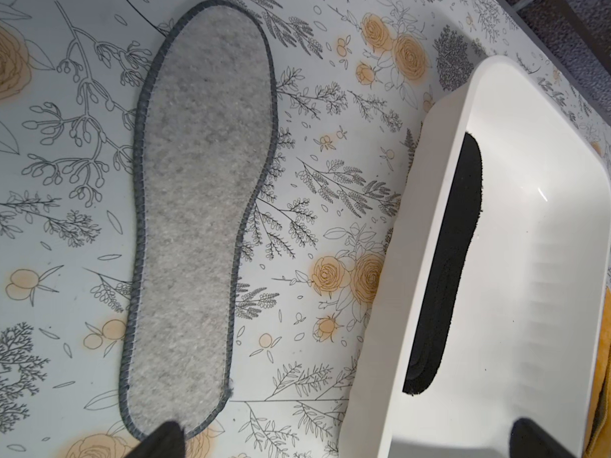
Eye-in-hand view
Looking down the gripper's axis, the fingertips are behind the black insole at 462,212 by 232 millimetres.
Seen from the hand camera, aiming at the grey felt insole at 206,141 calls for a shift up.
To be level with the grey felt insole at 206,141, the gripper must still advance 161 millimetres.
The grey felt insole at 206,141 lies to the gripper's left.
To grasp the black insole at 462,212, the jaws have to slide right.
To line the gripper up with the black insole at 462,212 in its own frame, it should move 113 millimetres right and 29 millimetres down.
